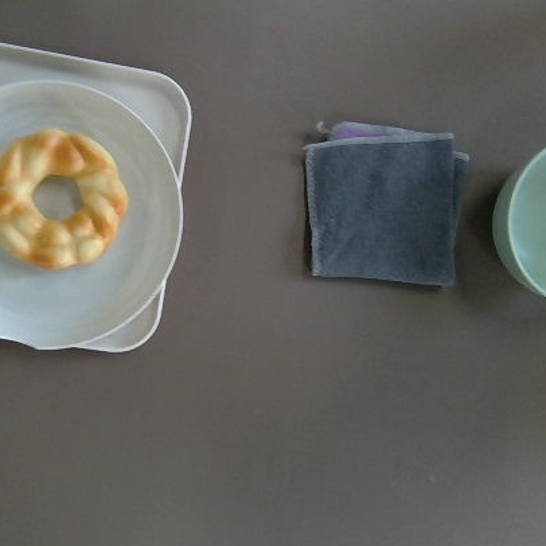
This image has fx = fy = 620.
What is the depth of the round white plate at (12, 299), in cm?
46.1
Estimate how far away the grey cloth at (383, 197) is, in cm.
50.7
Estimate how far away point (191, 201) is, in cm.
49.7
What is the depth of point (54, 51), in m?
0.479
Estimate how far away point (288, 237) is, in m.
0.509
